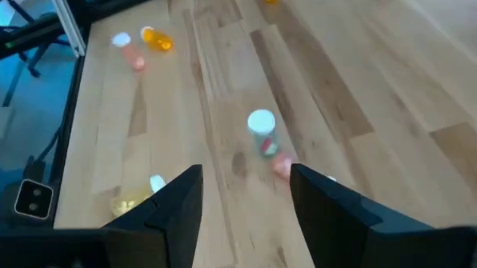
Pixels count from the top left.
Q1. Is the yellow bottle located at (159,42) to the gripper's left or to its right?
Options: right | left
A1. left

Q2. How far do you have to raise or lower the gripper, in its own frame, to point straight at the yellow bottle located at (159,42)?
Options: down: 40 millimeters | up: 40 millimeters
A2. up: 40 millimeters

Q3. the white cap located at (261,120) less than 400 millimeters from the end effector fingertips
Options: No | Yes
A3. Yes

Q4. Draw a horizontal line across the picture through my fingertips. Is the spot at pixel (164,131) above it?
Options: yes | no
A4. yes

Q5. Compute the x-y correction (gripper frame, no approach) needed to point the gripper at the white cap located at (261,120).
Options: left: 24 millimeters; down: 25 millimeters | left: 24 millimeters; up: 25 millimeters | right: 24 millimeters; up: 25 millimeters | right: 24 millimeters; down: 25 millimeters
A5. right: 24 millimeters; down: 25 millimeters

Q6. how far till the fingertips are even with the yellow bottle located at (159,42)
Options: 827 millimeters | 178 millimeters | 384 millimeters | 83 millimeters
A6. 384 millimeters

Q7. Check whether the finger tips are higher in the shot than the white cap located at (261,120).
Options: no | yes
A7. no

